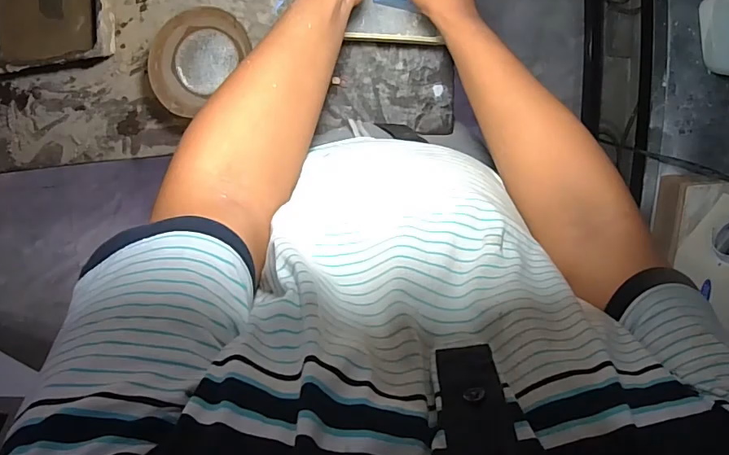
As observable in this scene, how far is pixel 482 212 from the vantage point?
35.4cm

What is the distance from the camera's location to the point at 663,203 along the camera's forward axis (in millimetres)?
765

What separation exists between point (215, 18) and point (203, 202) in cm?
30.1

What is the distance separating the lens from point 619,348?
253 mm

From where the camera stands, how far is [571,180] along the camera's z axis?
37.9cm

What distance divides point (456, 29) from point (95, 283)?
0.384 metres

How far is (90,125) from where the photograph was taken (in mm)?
578

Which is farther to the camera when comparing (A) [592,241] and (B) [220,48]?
(B) [220,48]

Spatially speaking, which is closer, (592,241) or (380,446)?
(380,446)

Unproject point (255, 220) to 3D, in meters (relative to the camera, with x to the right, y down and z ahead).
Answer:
(-0.075, -0.004, 0.343)

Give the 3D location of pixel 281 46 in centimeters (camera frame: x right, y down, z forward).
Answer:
(-6.9, -15.3, 40.0)

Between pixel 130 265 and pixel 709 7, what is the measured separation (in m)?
0.918

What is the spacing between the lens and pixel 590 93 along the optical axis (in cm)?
130.4

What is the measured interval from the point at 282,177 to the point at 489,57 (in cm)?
21.8

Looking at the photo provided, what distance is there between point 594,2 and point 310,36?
3.849 ft

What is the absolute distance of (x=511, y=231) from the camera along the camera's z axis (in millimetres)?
352

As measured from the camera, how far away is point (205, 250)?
0.917 ft

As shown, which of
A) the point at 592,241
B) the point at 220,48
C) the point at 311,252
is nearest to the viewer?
the point at 311,252

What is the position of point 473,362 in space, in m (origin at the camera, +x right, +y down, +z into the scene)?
(0.058, 0.071, 0.254)

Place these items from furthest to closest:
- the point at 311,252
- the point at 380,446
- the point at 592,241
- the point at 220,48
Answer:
the point at 220,48 → the point at 592,241 → the point at 311,252 → the point at 380,446

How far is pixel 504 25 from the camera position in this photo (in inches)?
52.52

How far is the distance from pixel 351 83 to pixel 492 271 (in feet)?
1.295
